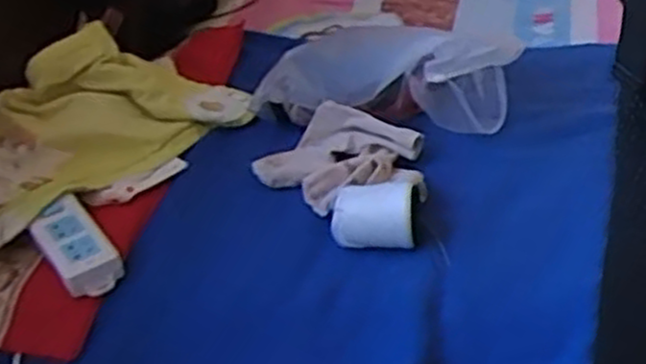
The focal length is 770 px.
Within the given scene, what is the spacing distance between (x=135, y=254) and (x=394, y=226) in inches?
11.58

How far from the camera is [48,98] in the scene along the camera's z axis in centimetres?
104.6

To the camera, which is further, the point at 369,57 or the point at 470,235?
the point at 369,57

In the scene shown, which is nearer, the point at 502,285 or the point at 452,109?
the point at 502,285

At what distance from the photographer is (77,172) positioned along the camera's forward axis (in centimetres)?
98.7

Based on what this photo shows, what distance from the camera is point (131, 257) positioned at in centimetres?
90.3

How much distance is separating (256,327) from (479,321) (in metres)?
0.24

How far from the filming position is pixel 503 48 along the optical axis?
92.7 centimetres

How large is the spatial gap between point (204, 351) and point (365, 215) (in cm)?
22.3

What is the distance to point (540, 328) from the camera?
0.76 meters

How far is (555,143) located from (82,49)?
615 mm

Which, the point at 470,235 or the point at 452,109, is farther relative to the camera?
the point at 452,109

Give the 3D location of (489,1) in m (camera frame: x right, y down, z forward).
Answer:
(0.286, -0.306, 1.326)

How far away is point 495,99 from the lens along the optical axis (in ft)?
3.42

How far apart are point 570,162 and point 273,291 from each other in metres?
0.40

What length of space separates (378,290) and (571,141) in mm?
348

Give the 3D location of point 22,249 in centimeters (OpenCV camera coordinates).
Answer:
(-32.0, 7.7, 90.6)

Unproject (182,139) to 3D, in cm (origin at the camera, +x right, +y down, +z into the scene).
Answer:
(-17.6, -5.1, 106.3)

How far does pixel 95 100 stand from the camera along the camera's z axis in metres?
1.06

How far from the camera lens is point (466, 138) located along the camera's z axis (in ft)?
3.30

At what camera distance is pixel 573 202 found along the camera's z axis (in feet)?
2.95
